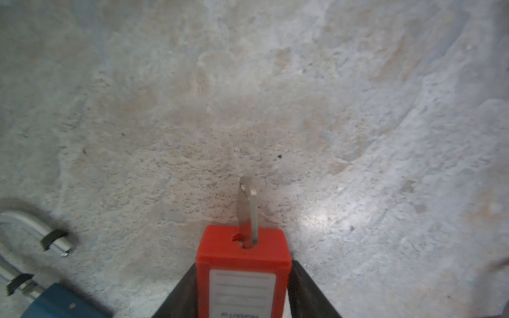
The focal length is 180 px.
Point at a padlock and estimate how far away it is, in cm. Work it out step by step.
Pixel: (242, 255)
Opposite edges: (198, 247), (288, 247)
Span in pixels = 288 - 198 = 90 px
True span: about 3.9 cm
Distance = focal length * true span / span in pixels = 180 * 3.9 / 90 = 7.8 cm
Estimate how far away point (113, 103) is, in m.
0.078
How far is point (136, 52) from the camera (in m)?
0.072
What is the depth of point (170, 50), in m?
0.072
